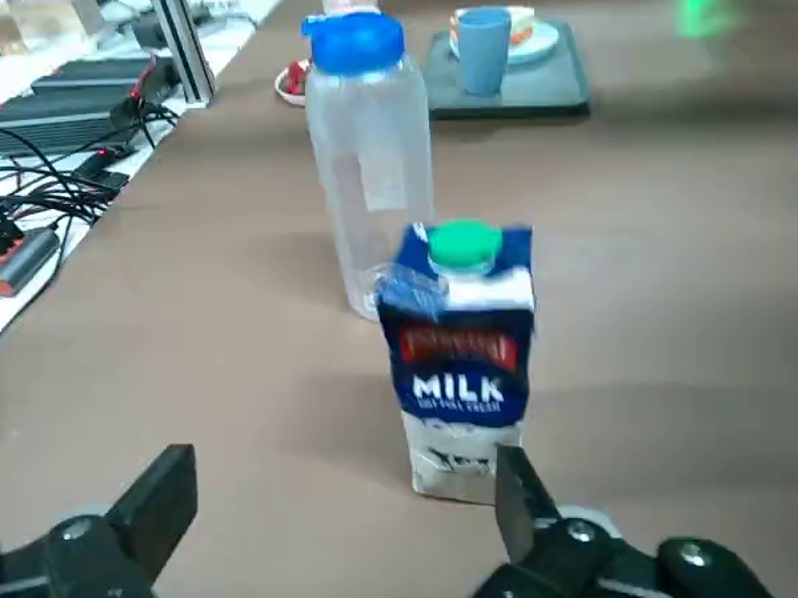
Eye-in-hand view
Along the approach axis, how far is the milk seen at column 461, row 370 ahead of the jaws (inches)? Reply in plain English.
In the gripper's forward direction, the gap from the tips to the milk seen at column 461, row 370 measures 4.2 inches.
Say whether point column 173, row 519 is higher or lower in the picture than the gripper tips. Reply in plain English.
In the picture, point column 173, row 519 appears lower than the gripper tips.
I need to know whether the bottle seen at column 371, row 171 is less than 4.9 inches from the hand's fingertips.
No
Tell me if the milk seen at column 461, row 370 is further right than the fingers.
Yes
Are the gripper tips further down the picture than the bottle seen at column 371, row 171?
Yes.
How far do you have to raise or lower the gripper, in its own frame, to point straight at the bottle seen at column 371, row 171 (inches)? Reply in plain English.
For the arm to point straight at the bottle seen at column 371, row 171, its up/down shift in the tool frame is 4.2 inches up.
